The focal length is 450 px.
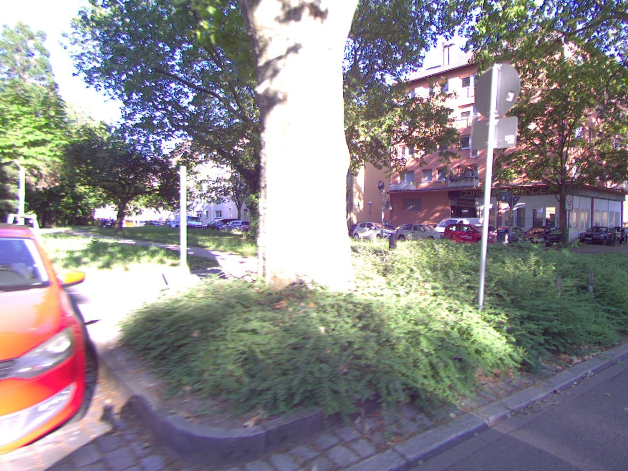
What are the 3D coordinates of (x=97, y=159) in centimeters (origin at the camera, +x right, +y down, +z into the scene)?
(-1600, -546, 3397)

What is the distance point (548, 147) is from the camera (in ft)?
106

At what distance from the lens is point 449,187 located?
41948 millimetres

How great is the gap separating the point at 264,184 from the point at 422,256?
313 cm

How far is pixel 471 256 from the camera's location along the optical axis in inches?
281

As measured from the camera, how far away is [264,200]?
5.32 m

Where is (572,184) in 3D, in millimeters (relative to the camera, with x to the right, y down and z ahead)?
(17122, -3274, 28729)

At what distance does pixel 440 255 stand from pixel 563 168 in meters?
26.2

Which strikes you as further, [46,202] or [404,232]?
[46,202]

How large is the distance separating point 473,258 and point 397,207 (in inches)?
1662

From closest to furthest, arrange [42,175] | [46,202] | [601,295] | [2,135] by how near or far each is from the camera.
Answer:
[601,295], [2,135], [42,175], [46,202]

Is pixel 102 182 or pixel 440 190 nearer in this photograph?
pixel 102 182

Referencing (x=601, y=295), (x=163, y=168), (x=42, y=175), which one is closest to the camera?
(x=601, y=295)

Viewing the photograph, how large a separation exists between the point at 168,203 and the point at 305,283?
38.1 m

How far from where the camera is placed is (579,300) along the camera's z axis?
5702 mm

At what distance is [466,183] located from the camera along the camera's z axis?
4062 cm

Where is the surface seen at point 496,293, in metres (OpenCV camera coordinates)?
(2.36, 0.72, 5.71)

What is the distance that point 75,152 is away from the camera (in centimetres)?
3396

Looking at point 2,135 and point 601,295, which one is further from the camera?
point 2,135

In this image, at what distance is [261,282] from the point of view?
501 cm

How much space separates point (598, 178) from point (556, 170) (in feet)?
28.7

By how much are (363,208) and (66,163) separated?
105ft

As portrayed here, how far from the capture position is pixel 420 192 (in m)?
46.1
